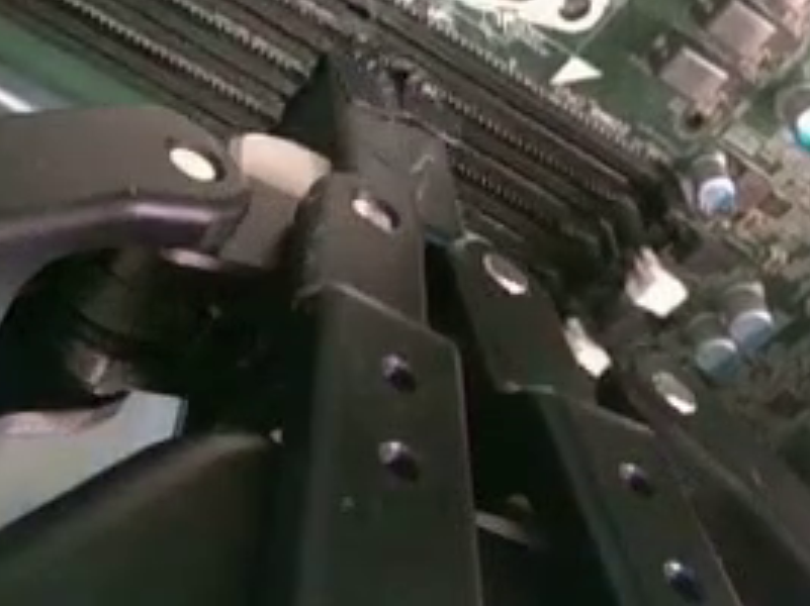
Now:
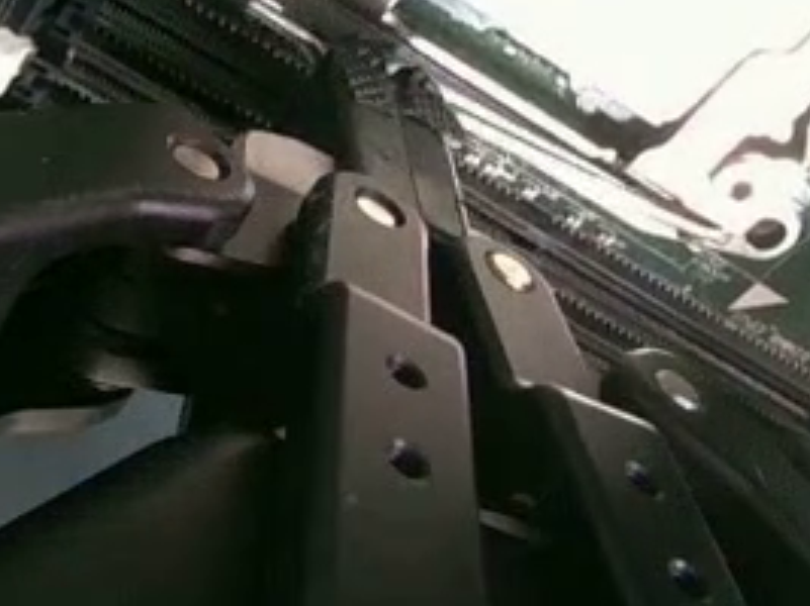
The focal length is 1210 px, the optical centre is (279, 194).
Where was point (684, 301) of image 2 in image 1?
[510, 75]
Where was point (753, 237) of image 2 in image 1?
[564, 11]
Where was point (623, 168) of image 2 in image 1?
out of view
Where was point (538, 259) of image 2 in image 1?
[374, 28]
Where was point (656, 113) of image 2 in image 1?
out of view
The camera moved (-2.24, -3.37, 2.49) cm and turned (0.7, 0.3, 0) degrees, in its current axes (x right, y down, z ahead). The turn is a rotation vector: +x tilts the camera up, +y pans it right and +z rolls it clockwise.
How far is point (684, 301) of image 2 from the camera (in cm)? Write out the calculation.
Match in image 1: (510, 75)
Lens distortion: small
Corrected for the turn = (510, 75) rotated by (-0.7, -0.3, 0) degrees = (503, 90)
Parallax in y = 90 - 301 = -211 px
Pixels from centre = 90 - 194 = -104 px
Depth = (focal length * move down - pixels from centre * move ahead) / parallax = (1210 * (-3.37) - (-104) * 2.49) / (-211) = (-4077.7 - (-258.96)) / (-211) = -3818.74 / (-211) = 18.1 cm
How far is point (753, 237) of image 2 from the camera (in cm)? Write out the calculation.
Match in image 1: (564, 11)
Lens distortion: small
Corrected for the turn = (564, 11) rotated by (-0.7, -0.3, 0) degrees = (557, 26)
Parallax in y = 26 - 237 = -211 px
Pixels from centre = 26 - 194 = -168 px
Depth = (focal length * move down - pixels from centre * move ahead) / parallax = (1210 * (-3.37) - (-168) * 2.49) / (-211) = (-4077.7 - (-418.32)) / (-211) = -3659.38 / (-211) = 17.3 cm
